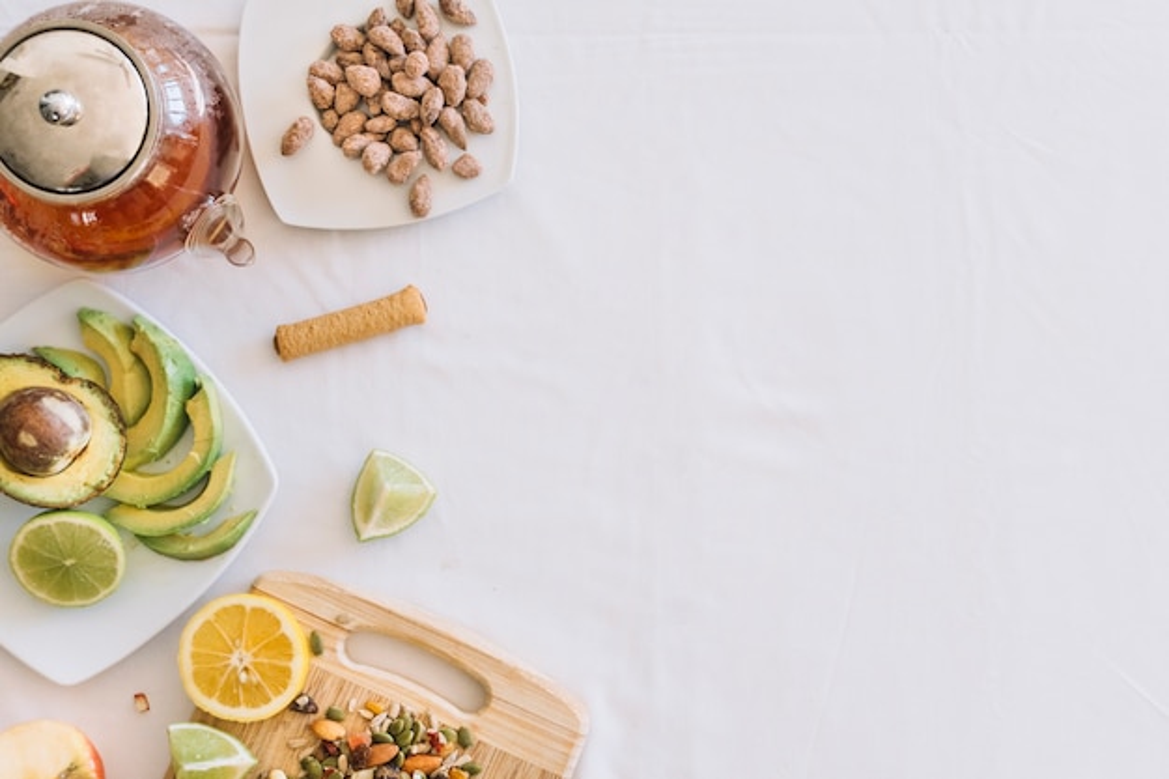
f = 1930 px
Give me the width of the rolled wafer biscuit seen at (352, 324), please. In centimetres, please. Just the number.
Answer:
1.6
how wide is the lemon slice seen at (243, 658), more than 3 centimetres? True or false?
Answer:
true
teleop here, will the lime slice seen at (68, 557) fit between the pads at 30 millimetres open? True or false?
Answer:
false
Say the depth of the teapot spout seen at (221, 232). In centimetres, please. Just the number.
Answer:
87.6
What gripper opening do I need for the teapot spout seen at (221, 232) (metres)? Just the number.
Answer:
0.028
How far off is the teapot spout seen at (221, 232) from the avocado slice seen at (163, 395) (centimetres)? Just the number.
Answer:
9.2
